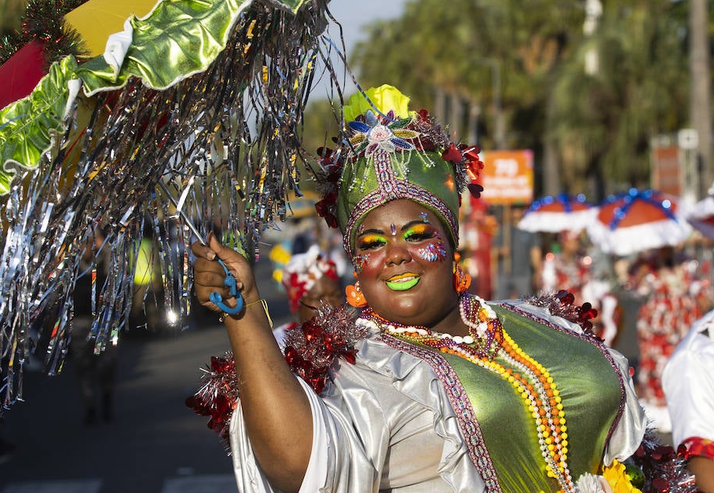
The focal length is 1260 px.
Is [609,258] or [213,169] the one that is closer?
[213,169]

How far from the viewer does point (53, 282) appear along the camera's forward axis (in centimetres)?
252

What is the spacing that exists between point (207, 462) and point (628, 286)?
5.32 meters

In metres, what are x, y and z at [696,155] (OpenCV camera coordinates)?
(7.64, -2.06, 28.00)

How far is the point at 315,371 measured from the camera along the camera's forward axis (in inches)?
113

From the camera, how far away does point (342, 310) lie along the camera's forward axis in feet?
10.3

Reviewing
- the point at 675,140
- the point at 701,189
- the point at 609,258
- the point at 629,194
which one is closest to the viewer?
the point at 629,194

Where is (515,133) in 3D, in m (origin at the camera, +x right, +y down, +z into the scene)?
(8.02, -5.70, 63.31)

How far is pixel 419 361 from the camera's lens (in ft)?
10.0

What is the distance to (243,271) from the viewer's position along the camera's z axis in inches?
102

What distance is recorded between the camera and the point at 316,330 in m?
3.00

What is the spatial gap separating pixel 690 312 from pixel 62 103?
36.5 ft

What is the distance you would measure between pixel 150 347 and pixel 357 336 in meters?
19.7

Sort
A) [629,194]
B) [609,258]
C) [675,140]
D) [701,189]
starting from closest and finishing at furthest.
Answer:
[629,194], [701,189], [609,258], [675,140]

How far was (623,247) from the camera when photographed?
42.3 feet

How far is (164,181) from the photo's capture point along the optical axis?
274 centimetres

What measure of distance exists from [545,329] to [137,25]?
1.49 metres

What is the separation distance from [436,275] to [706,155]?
80.0 feet

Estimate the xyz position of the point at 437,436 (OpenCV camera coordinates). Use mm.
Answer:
(190, 448, 2938)

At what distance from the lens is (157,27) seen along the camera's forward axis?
2.47 metres

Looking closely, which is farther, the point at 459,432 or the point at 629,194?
the point at 629,194

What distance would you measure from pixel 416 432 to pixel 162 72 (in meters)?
1.06
